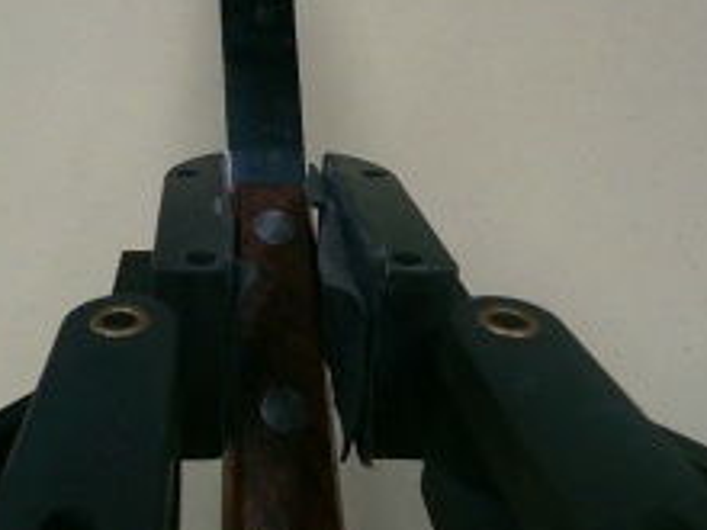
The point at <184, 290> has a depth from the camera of 7.9 cm.
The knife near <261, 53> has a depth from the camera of 12.0 cm.
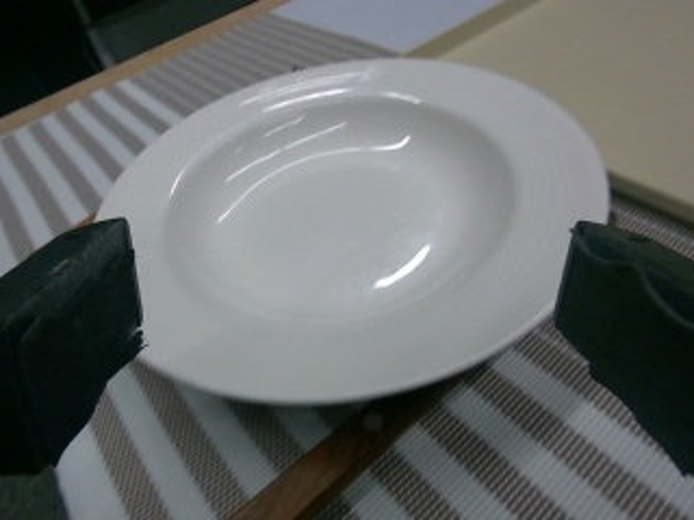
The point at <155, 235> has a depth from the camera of 20.0 cm.
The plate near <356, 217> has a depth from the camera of 22.3 cm.
